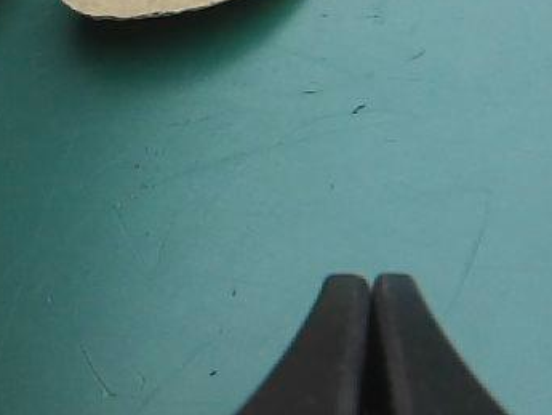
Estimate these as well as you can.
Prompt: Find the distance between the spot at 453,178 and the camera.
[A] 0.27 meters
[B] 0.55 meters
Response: A

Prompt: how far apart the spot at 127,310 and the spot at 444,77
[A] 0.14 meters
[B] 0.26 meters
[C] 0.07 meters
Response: A

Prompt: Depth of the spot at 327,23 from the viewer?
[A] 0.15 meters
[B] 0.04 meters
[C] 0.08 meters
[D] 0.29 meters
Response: D

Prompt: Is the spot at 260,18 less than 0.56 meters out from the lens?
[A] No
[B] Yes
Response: B

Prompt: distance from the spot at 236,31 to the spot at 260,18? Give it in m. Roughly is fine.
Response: 0.01 meters.

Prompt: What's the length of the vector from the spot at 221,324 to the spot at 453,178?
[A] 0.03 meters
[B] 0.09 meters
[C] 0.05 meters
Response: B

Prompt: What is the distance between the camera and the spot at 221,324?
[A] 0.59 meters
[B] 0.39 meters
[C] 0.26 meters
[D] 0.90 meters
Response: C

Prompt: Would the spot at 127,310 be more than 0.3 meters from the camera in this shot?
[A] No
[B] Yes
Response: A

